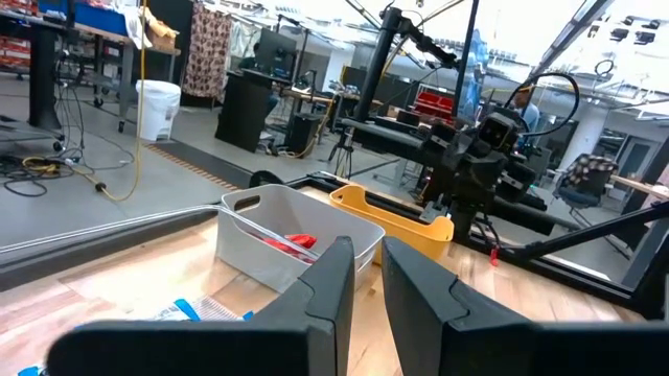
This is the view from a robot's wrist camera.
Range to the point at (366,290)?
461 millimeters
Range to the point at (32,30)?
2554 millimeters
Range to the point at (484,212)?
722 millimeters
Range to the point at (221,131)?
4591 millimeters
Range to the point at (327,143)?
5475 millimeters
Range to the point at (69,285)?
330 millimeters
